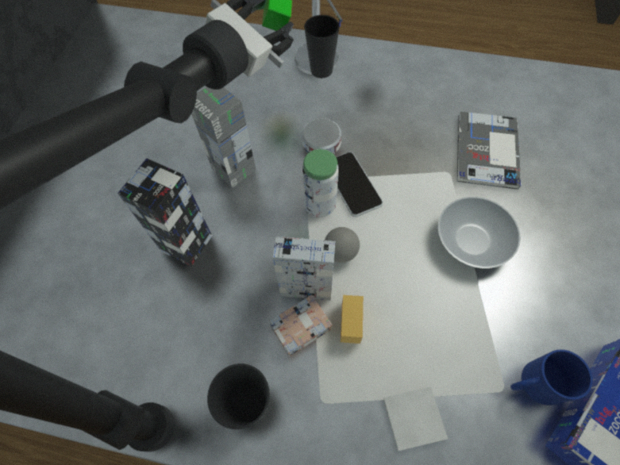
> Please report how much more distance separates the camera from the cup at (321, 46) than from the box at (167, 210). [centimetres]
13.8 centimetres.
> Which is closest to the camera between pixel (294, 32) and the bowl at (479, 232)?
The bowl at (479, 232).
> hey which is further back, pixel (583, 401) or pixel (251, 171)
Pixel (251, 171).
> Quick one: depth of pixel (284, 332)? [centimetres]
75.3 centimetres.
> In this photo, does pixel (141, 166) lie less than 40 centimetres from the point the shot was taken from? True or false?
False.
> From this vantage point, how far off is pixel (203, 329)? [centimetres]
78.7 centimetres.
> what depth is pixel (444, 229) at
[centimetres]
85.0 centimetres.
